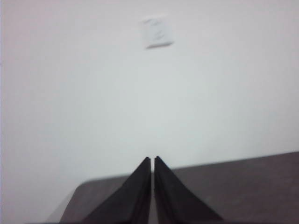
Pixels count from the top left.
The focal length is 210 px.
- the wall socket at (158, 31) distance to camera: 72.1 cm
- the wall socket at (158, 31) span across: 10.2 cm
